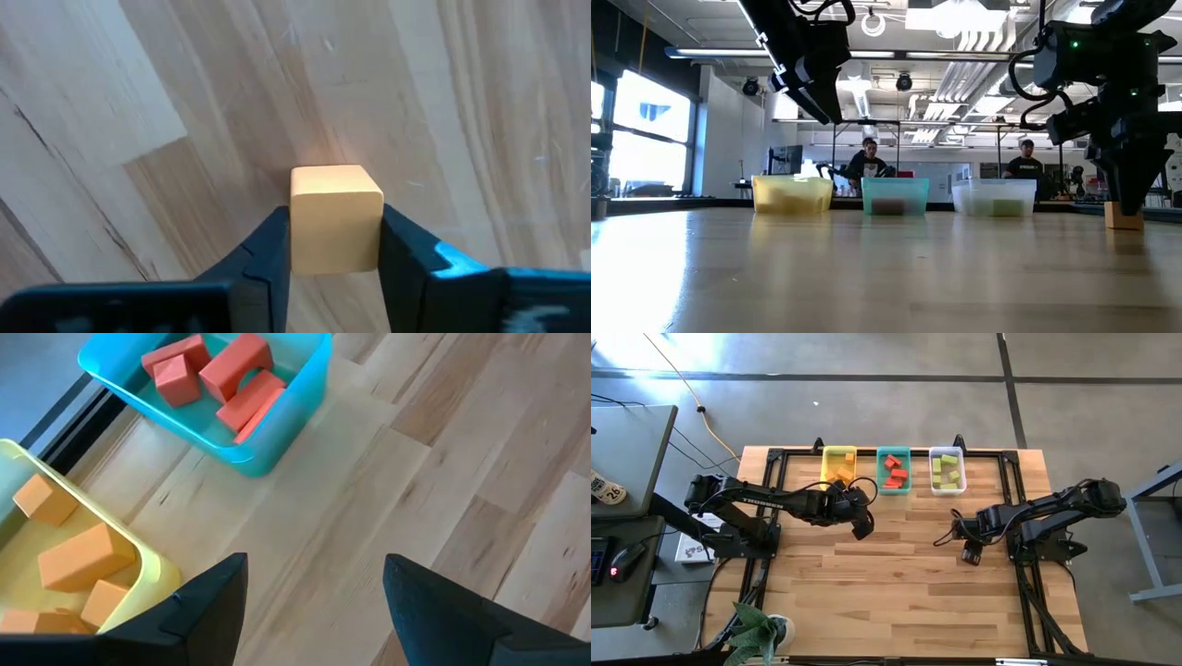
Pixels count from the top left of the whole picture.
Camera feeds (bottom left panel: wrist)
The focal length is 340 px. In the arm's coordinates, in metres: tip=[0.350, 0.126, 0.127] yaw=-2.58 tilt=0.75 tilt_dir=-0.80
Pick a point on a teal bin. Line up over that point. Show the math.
Teal bin: at (294, 410)
Spot straight below the gripper: (343, 611)
Offset right in the picture ≈ -0.026 m
Offset up in the picture ≈ 0.143 m
Picture right, in the arm's axes = (cos(yaw), sin(yaw)) = (cos(-2.58), sin(-2.58)) = (-0.846, -0.533)
Picture up, in the arm's axes = (-sin(yaw), cos(yaw)) = (0.533, -0.846)
Move = offset right × picture right + offset up × picture up = -0.026 × (-0.846, -0.533) + 0.143 × (0.533, -0.846) = (0.098, -0.107) m
Goal = tip + move = (0.350, 0.126) + (0.098, -0.107) = (0.448, 0.019) m
Distance to move = √(0.098² + (-0.107)²) = 0.145 m
Lined up to begin with (within 0.02 m)? 0.145 ≥ 0.02, so no
